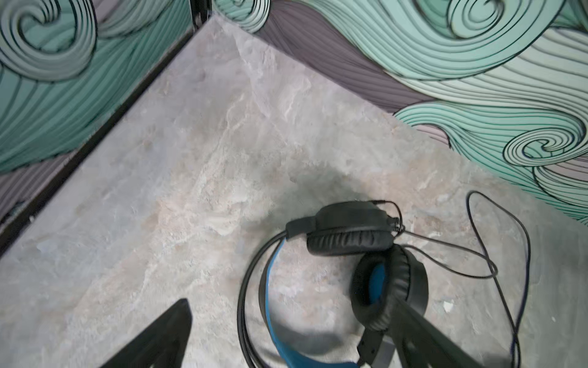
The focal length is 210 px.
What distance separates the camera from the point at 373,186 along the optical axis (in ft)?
1.216

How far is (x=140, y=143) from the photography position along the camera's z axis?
0.285m

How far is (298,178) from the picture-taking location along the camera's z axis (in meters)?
0.335

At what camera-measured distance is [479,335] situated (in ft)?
1.092

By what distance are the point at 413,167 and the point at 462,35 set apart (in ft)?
0.684

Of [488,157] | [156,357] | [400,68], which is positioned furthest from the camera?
[488,157]

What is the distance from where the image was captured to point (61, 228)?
0.232 m

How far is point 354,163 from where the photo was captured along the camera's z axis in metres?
0.376

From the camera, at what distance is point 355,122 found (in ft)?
1.346

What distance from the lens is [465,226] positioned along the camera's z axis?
401mm

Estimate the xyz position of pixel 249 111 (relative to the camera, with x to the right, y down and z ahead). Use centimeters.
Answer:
(-6.9, -12.2, 35.0)

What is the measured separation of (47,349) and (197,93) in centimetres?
33.2

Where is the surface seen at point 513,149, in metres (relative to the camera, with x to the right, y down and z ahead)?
(0.482, -0.080, 0.442)

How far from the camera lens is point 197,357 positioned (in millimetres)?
228

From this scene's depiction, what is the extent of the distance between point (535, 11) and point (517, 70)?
8.1cm

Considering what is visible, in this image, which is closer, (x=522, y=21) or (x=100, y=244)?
(x=100, y=244)

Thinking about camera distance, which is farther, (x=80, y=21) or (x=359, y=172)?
(x=359, y=172)

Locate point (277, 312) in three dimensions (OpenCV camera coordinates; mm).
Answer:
(-15, 148, 264)

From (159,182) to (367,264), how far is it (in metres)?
0.298

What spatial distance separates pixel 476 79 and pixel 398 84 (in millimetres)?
124

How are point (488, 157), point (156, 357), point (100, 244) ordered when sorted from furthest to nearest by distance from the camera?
point (488, 157) > point (100, 244) > point (156, 357)

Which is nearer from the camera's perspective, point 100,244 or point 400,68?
point 100,244

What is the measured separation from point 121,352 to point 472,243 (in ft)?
1.707
